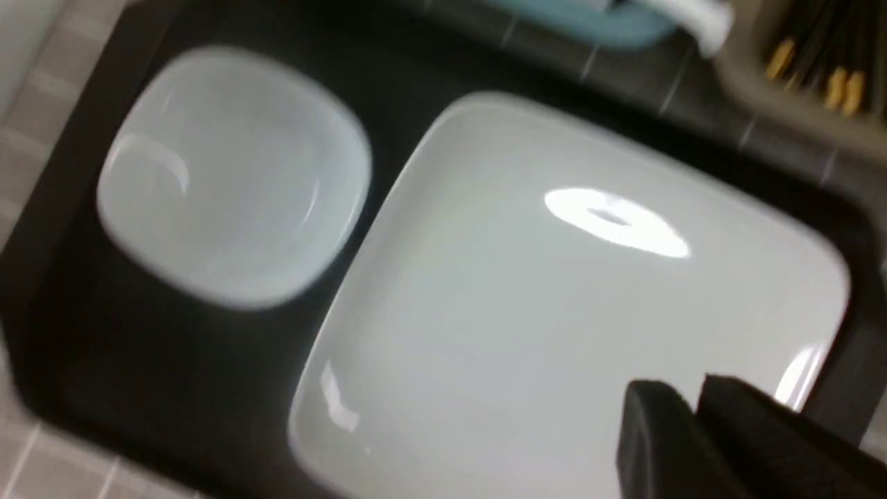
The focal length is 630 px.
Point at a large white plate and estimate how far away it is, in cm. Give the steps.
Position in the image: (235, 177)
Endpoints: (124, 123), (348, 235)
Apparent size = sqrt((348 - 124)^2 + (235 - 123)^2) = 250 px
Actual size: about 12.6 cm
Depth = focal length * actual size / apparent size = 630 * 12.6 / 250 = 31.8 cm
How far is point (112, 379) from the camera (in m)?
0.338
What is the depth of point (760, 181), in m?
0.337
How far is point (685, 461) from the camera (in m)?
0.083
